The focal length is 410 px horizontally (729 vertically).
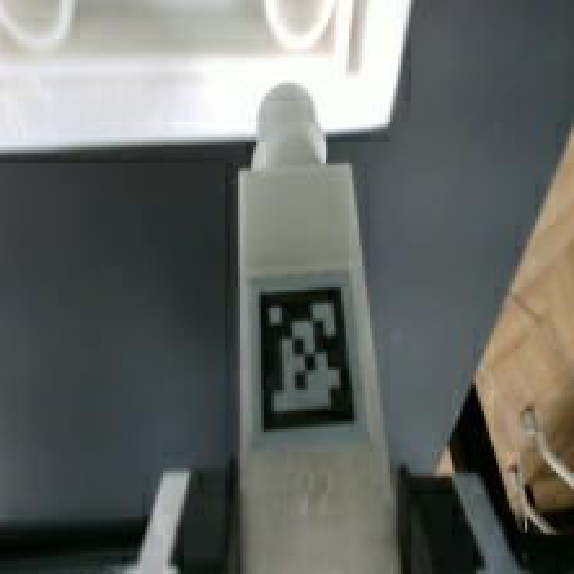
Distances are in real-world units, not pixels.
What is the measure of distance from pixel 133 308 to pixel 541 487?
257.5 centimetres

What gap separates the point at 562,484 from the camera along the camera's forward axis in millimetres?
2303

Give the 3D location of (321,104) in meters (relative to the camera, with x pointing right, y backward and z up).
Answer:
(0.018, -0.210, 0.053)

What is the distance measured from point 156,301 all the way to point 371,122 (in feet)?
0.555

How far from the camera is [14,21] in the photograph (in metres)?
0.181

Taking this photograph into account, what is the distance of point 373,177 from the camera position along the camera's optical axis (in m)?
0.272

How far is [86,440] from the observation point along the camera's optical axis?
1.179ft

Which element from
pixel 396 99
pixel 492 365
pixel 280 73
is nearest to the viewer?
pixel 280 73

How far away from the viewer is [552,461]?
1.887m

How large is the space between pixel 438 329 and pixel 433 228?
0.248ft

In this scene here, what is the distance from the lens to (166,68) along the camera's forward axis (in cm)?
19.3

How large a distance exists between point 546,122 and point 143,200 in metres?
0.266

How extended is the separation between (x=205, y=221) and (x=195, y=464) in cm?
18.1

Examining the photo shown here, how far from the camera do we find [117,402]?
0.341 meters

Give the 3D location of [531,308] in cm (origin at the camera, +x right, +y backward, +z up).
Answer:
(92.7, -154.7, -4.7)

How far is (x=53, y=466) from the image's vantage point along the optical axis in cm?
36.8

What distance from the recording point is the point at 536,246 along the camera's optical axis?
139.3 cm

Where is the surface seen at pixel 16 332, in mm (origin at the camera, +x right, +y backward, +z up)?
(-190, -290, -18)

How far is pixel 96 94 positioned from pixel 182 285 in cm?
11.2

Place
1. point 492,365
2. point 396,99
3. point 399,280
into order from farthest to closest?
point 492,365 → point 399,280 → point 396,99

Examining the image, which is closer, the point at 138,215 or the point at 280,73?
the point at 280,73

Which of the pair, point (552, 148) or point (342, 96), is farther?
point (552, 148)

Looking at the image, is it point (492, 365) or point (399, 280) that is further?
point (492, 365)
